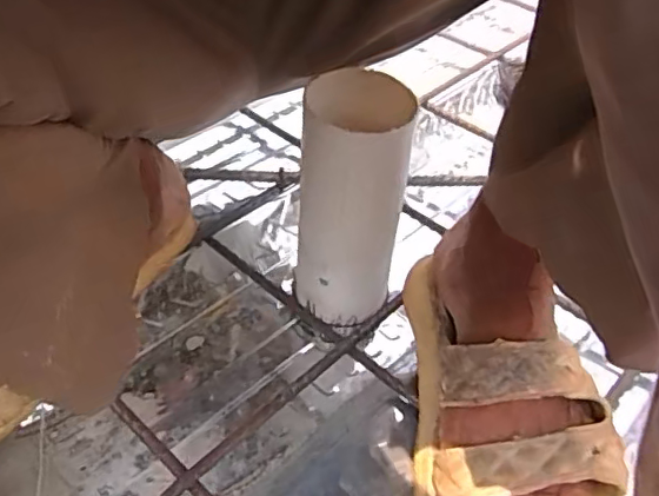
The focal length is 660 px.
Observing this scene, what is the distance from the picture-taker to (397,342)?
0.543 metres

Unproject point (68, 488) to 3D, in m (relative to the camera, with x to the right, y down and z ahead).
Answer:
(-0.172, 0.158, 0.419)

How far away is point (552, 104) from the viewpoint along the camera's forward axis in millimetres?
303

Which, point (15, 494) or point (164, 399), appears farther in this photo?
point (164, 399)

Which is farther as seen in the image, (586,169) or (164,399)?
(164,399)

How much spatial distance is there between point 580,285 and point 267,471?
0.816ft

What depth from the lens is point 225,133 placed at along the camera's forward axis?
2.281 ft

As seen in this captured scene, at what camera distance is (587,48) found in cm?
15.8

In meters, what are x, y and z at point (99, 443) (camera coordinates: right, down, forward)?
(-0.163, 0.139, 0.454)

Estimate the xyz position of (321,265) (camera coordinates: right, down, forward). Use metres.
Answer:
(-0.006, 0.013, 0.490)

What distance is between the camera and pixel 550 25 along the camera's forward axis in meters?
0.290

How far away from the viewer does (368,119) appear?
414 mm

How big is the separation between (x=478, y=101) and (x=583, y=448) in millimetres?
532

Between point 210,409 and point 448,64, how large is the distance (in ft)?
1.750

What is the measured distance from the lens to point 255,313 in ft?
1.802

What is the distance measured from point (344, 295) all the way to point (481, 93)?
40.3cm

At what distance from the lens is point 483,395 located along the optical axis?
0.355 meters

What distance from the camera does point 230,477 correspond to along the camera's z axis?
1.458 feet

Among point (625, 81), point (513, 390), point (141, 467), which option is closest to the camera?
point (625, 81)

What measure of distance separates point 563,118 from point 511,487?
0.598 feet

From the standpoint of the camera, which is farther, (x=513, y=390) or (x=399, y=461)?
(x=399, y=461)

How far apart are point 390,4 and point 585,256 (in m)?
0.153

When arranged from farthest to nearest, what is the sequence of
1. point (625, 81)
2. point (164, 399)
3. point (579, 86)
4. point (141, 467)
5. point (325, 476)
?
point (164, 399)
point (141, 467)
point (325, 476)
point (579, 86)
point (625, 81)
